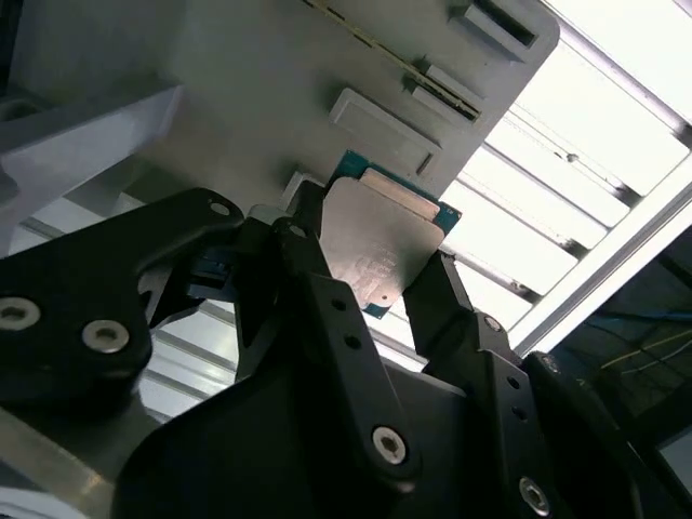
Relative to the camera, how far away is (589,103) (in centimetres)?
21.6

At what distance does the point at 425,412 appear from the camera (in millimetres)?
80

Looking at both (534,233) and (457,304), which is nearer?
(457,304)

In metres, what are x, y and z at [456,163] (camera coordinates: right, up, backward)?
(0.059, 0.049, -0.225)

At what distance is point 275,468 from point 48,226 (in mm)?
262

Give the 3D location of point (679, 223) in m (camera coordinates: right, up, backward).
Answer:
(0.195, 0.020, -0.246)

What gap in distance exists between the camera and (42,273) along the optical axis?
66 mm

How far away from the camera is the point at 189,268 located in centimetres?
10.0

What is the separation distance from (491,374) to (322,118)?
161mm

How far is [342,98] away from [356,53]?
23 mm

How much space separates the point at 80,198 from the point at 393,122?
178mm

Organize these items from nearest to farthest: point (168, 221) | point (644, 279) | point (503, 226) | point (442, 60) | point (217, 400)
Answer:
point (217, 400)
point (168, 221)
point (442, 60)
point (503, 226)
point (644, 279)

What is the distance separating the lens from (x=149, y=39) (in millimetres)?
198

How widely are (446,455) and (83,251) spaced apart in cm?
7.2

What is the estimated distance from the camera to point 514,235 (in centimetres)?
25.3

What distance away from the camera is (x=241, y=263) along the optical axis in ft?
0.342

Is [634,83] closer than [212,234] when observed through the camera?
No

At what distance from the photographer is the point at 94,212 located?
24.4 cm

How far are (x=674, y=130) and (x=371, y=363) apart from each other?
24.0cm

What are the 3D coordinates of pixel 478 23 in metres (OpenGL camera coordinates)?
(0.055, 0.095, -0.173)

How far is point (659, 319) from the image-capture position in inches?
47.79

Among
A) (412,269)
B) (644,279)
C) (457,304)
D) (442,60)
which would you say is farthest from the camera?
(644,279)

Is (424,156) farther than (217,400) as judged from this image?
Yes
